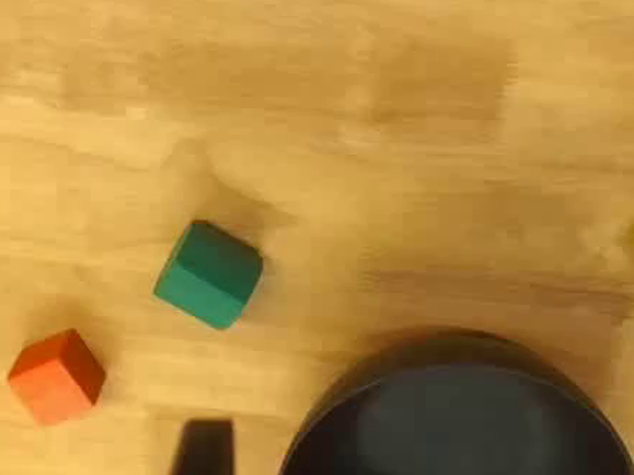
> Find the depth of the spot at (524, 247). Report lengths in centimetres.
50.1
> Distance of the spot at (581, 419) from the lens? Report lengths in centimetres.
50.9
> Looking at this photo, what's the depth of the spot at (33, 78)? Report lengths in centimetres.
47.9
